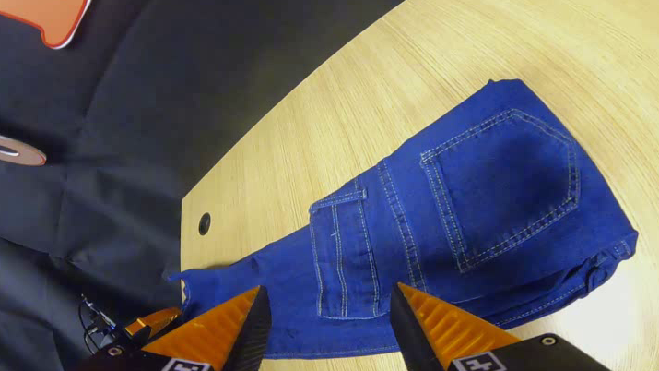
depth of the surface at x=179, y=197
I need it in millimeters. approx. 730 millimeters
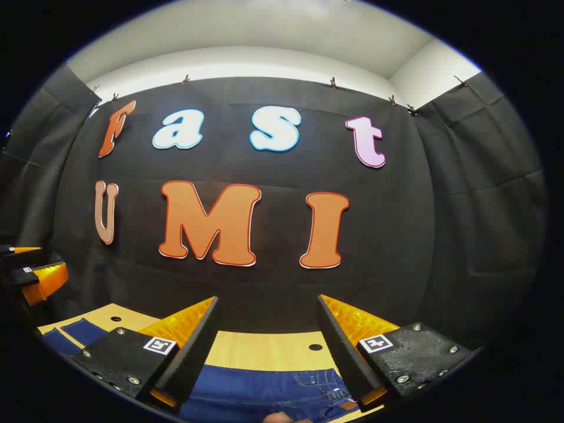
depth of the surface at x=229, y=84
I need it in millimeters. approx. 728 millimeters
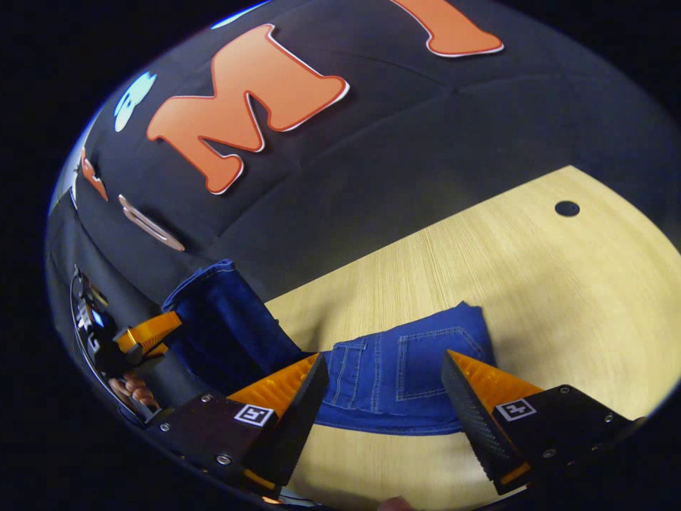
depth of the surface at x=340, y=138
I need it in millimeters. approx. 352 millimeters
